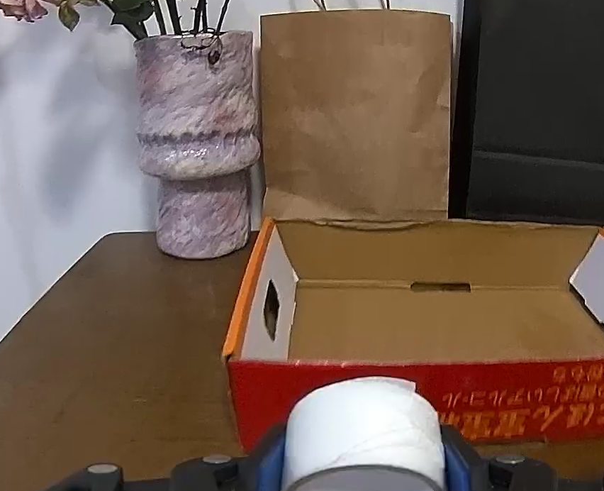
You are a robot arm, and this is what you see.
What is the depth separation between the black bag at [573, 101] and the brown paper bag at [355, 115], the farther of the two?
78 millimetres.
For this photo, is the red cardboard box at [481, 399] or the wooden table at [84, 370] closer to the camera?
The red cardboard box.
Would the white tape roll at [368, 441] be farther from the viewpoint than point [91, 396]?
No.
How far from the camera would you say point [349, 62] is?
539 millimetres.
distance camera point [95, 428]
326 millimetres.
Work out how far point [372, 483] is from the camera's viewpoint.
123 millimetres.
